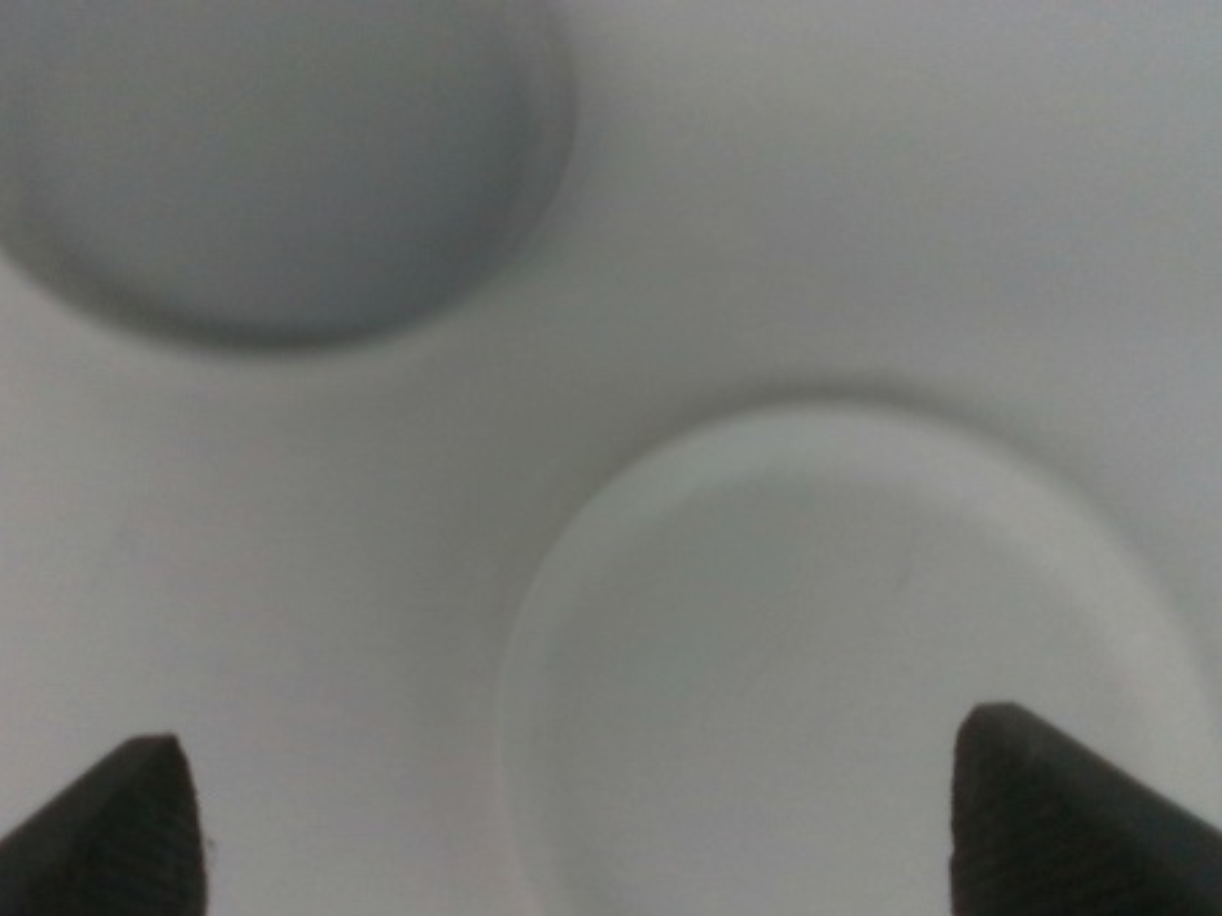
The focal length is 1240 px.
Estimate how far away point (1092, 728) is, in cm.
34.7
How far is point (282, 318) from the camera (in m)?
0.370
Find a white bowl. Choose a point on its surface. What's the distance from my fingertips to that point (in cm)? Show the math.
Where the fingertips would meet: at (587, 815), depth ~ 11.9 cm
White bowl: at (848, 682), depth ~ 34.6 cm
Forward = object depth - fingertip depth = 34.6 - 11.9 = 22.7 cm
Right of the fingertips ~ 8.1 cm
Down from the fingertips ~ 2.2 cm
Total distance = sqrt(forward**2 + right**2 + down**2) = sqrt(22.7**2 + 8.1**2 + 2.2**2) = 24.2 cm
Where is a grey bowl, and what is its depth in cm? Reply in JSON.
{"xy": [255, 151], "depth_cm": 38.9}
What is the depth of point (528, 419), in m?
0.366
